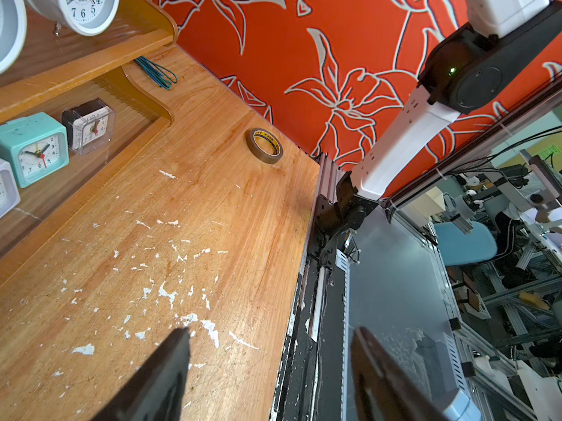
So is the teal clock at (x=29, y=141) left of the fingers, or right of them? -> left
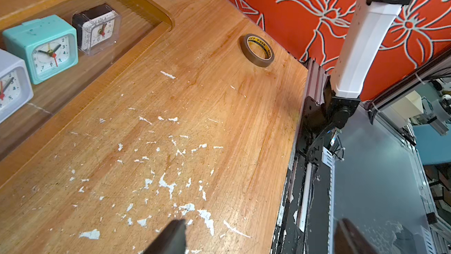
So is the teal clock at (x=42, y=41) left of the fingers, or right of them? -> left
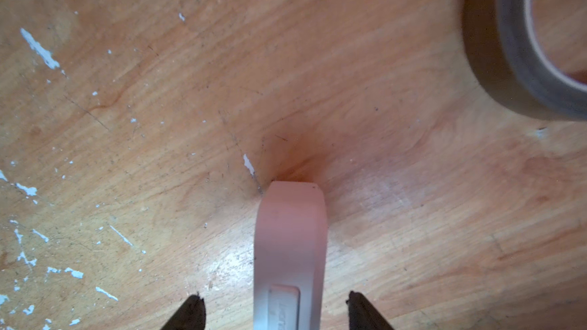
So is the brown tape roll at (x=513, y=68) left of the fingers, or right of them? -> right
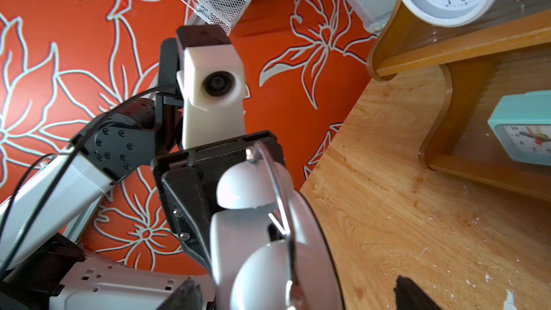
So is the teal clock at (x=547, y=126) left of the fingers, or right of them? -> right
